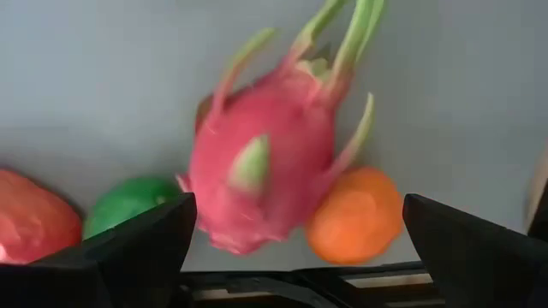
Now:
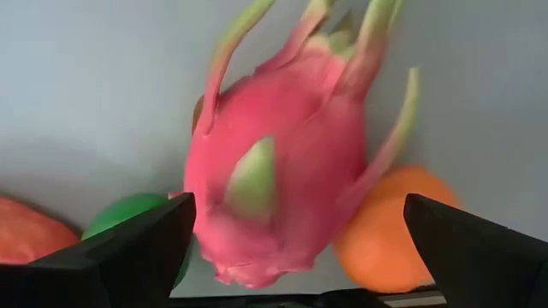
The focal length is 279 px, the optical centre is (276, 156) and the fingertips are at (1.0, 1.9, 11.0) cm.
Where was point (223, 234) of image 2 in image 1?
[221, 208]
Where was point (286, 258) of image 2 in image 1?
[268, 228]
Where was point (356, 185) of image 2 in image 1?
[325, 175]
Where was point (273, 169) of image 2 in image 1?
[266, 159]
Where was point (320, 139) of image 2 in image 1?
[300, 140]
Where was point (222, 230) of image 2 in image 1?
[220, 204]
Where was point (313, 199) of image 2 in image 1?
[293, 184]
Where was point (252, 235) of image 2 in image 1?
[243, 209]
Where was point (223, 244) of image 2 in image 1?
[219, 215]
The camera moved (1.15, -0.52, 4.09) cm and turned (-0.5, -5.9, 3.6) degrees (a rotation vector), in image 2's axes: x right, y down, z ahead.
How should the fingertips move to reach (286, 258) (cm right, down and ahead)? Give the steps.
Same point in image 1: (268, 228)
Lens distortion: small
With the camera's turn undone = (268, 228) rotated by (0.5, 5.9, -3.6) degrees = (301, 225)
Shift in y = 225 - 258 = -33 px
Pixels from centre = 225 - 156 = 69 px
Depth = (focal length * move down - pixels from centre * move ahead) / shift = (279 * (-0.52) - 69 * 4.09) / (-33) = (-145.08 - 282.21) / (-33) = -427.29 / (-33) = 12.9 cm
Right of the camera = (x - centre x) * depth / focal length = (286 - 276) * 12.9 / 279 = 0.5 cm
Down from the camera = (y - centre y) * depth / focal length = (258 - 156) * 12.9 / 279 = 4.7 cm
Offset = (right, down, depth) - fingertips = (0.5, 4.7, 12.9) - (1.0, 1.9, 11.0) = (-0.5, 2.8, 1.9) cm
If I closed now, would that point be between the fingertips? no
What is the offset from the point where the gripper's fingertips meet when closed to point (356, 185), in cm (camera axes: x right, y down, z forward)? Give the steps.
Same point in image 1: (325, 175)
Lens distortion: small
With the camera's turn undone = (325, 175) rotated by (0.5, 5.9, -3.6) degrees = (356, 169)
Shift in y = 169 - 185 = -16 px
Pixels from centre = 169 - 156 = 13 px
Depth = (focal length * move down - pixels from centre * move ahead) / shift = (279 * (-0.52) - 13 * 4.09) / (-16) = (-145.08 - 53.17) / (-16) = -198.25 / (-16) = 12.4 cm
Right of the camera = (x - centre x) * depth / focal length = (356 - 276) * 12.4 / 279 = 3.6 cm
Down from the camera = (y - centre y) * depth / focal length = (185 - 156) * 12.4 / 279 = 1.3 cm
Offset = (right, down, depth) - fingertips = (3.6, 1.3, 12.4) - (1.0, 1.9, 11.0) = (2.6, -0.6, 1.4) cm
If I closed now, would that point be between the fingertips? no
